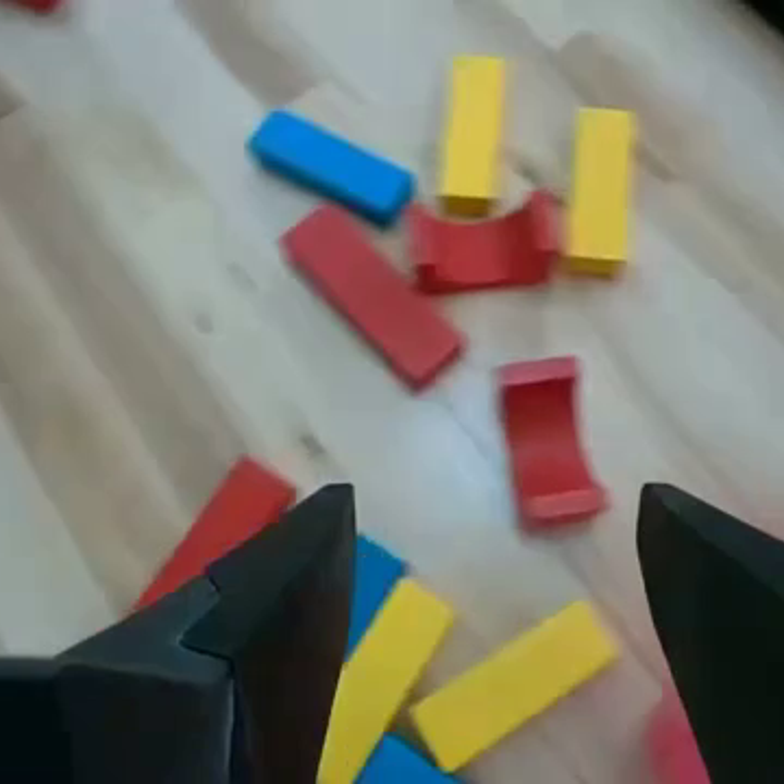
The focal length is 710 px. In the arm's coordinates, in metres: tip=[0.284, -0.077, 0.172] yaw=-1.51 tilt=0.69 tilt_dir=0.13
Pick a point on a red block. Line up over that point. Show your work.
Red block: pixel (334, 253)
Spot straight below the gripper: (485, 590)
Gap right in the image ≈ -0.063 m
Gap up in the image ≈ 0.139 m
Image right, in the arm's axes = (cos(yaw), sin(yaw)) = (cos(-1.51), sin(-1.51)) = (0.061, -0.998)
Image up, in the arm's axes = (-sin(yaw), cos(yaw)) = (0.998, 0.061)
Move = gap right × image right + gap up × image up = -0.063 × (0.061, -0.998) + 0.139 × (0.998, 0.061) = (0.135, 0.071) m
New position = tip + move = (0.284, -0.077) + (0.135, 0.071) = (0.419, -0.006) m
Distance to move = √(0.135² + 0.071²) = 0.153 m
Already lined up (within 0.02 m)? 0.153 ≥ 0.02, so no
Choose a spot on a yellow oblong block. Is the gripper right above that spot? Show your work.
Yellow oblong block: pixel (469, 188)
Spot straight below the gripper: (485, 590)
Gap right in the image ≈ -0.004 m
Gap up in the image ≈ 0.169 m
Image right, in the arm's axes = (cos(yaw), sin(yaw)) = (cos(-1.51), sin(-1.51)) = (0.061, -0.998)
Image up, in the arm's axes = (-sin(yaw), cos(yaw)) = (0.998, 0.061)
Move = gap right × image right + gap up × image up = -0.004 × (0.061, -0.998) + 0.169 × (0.998, 0.061) = (0.168, 0.014) m
New position = tip + move = (0.284, -0.077) + (0.168, 0.014) = (0.452, -0.063) m
Distance to move = √(0.168² + 0.014²) = 0.169 m
Lined up (within 0.02 m)? 0.169 ≥ 0.02, so no
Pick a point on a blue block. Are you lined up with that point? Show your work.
Blue block: pixel (299, 151)
Spot straight below the gripper: (485, 590)
Gap right in the image ≈ -0.080 m
Gap up in the image ≈ 0.190 m
Image right, in the arm's axes = (cos(yaw), sin(yaw)) = (cos(-1.51), sin(-1.51)) = (0.061, -0.998)
Image up, in the arm's axes = (-sin(yaw), cos(yaw)) = (0.998, 0.061)
Move = gap right × image right + gap up × image up = -0.080 × (0.061, -0.998) + 0.190 × (0.998, 0.061) = (0.185, 0.091) m
New position = tip + move = (0.284, -0.077) + (0.185, 0.091) = (0.469, 0.014) m
Distance to move = √(0.185² + 0.091²) = 0.206 m
Lined up (within 0.02 m)? 0.206 ≥ 0.02, so no
